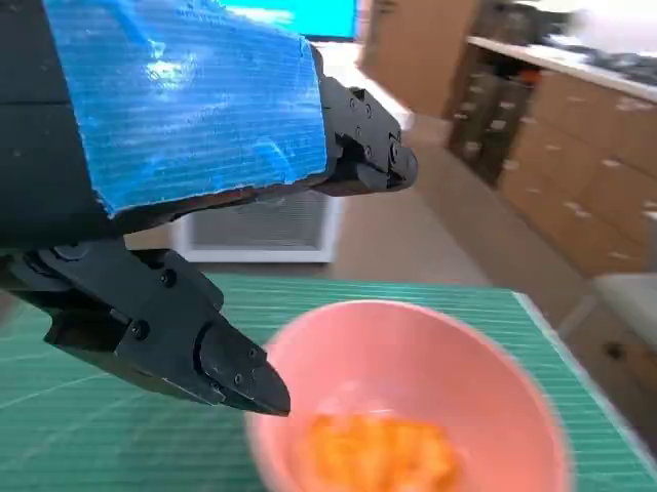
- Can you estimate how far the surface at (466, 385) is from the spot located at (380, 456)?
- 4.1 inches.
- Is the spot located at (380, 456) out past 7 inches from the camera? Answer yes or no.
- Yes.
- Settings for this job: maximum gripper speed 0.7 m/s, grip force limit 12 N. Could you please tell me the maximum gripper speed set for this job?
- 0.7 m/s
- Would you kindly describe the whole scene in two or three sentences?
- A black robot gripper with blue tape on it is positioned over a pink bowl containing some orange pieces, which sits on a green surface. In the blurry background there are brown cabinets with drawers along the right side and a bright cyan screen near the top. The room has a brownish floor.
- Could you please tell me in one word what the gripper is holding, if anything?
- Nothing
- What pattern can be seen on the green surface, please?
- Thin, lighter stripes or lines
